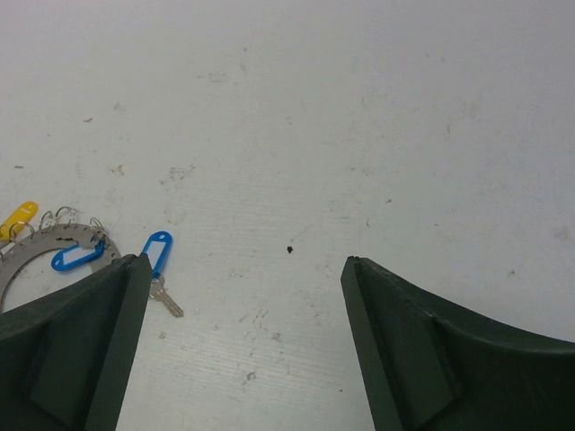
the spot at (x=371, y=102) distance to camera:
410 mm
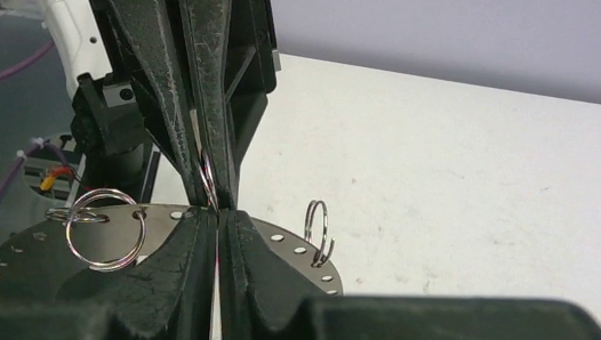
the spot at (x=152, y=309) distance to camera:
73 mm
